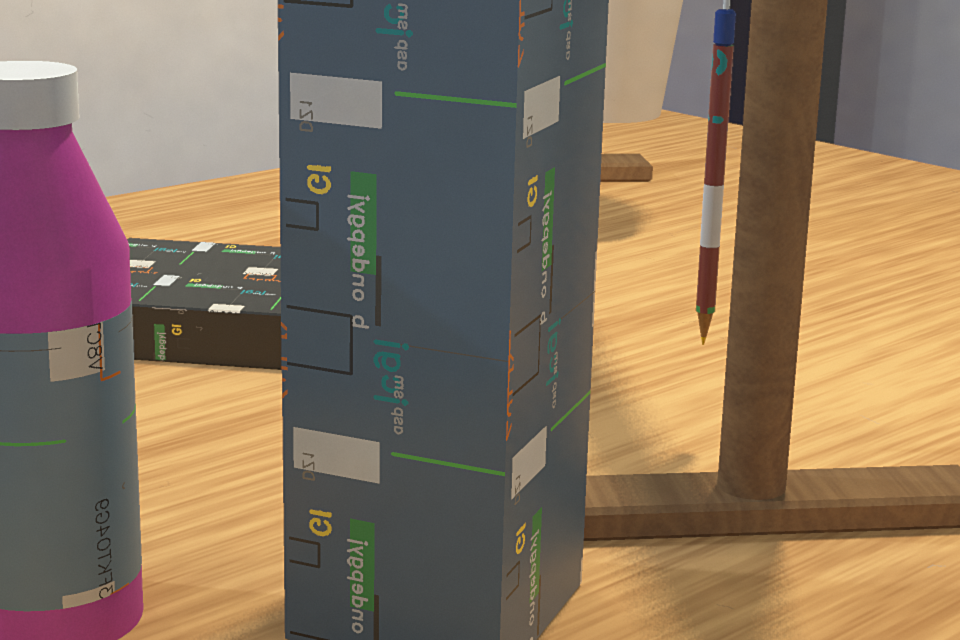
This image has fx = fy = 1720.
| viewer distance to the point at [756, 521] | 0.567 metres. |
| estimated 3D distance, the point at [520, 554] to the point at [227, 113] | 0.835 metres. |
| dist the pen near [715, 167] to the point at [435, 88] | 0.205 metres. |
| shallower of the point at [227, 113] and the pen near [715, 167] | The pen near [715, 167]. |
| camera depth of the point at [435, 88] | 0.428 metres. |
| sensor-to-point at [520, 554] distance | 0.472 metres. |
